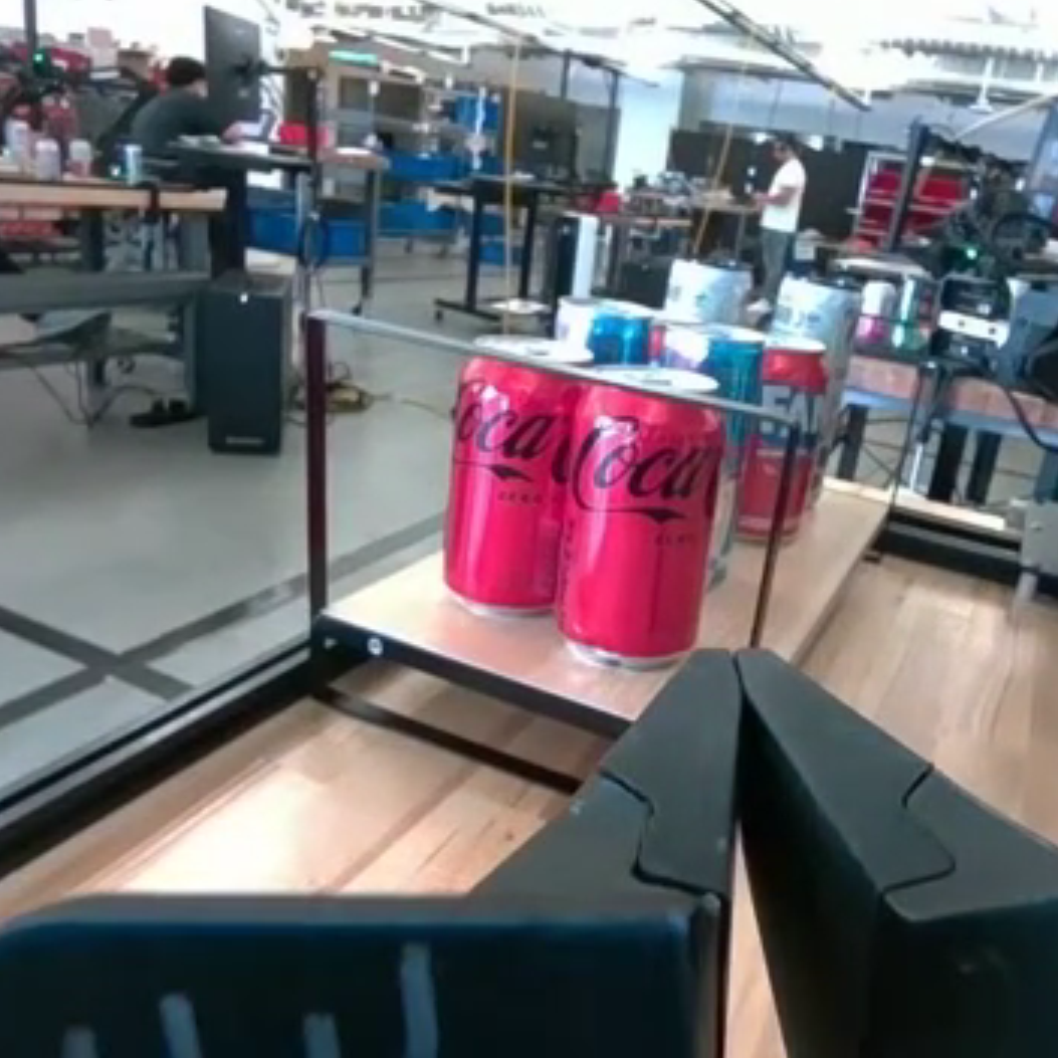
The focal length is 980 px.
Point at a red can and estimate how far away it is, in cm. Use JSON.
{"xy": [646, 468], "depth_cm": 39.8}
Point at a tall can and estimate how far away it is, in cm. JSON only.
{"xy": [794, 354], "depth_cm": 56.6}
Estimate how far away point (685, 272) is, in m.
0.66
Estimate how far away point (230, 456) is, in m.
3.39
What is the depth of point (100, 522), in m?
2.70
